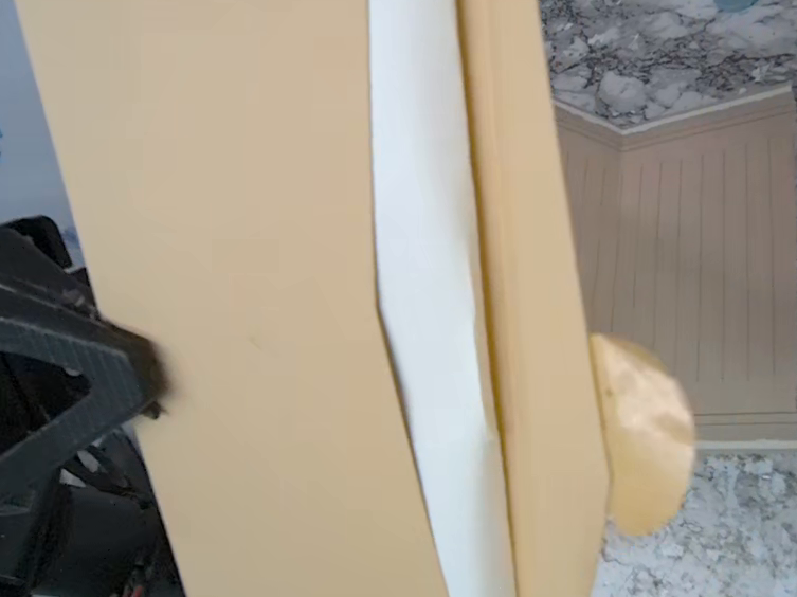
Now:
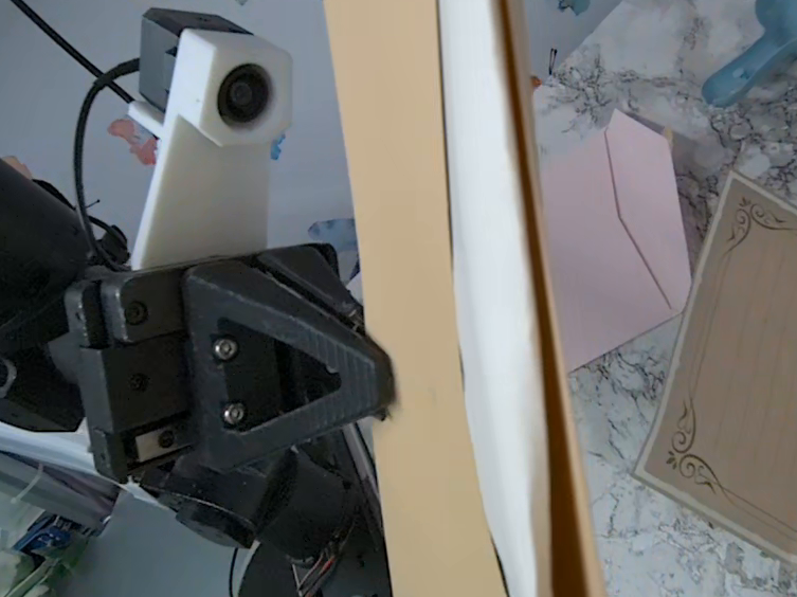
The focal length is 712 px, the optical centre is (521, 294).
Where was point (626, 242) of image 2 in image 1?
hidden
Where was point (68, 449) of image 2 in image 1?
out of view
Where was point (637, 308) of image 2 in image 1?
hidden
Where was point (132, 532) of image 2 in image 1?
out of view
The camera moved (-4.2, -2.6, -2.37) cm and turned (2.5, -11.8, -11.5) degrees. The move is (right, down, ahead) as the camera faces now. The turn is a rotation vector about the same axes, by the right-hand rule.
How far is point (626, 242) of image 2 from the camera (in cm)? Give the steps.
In image 1: hidden, so can't triangulate
Estimated depth ≈ 54.5 cm
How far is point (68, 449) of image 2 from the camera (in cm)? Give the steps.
In image 1: out of view, so can't triangulate
Estimated depth ≈ 41.5 cm
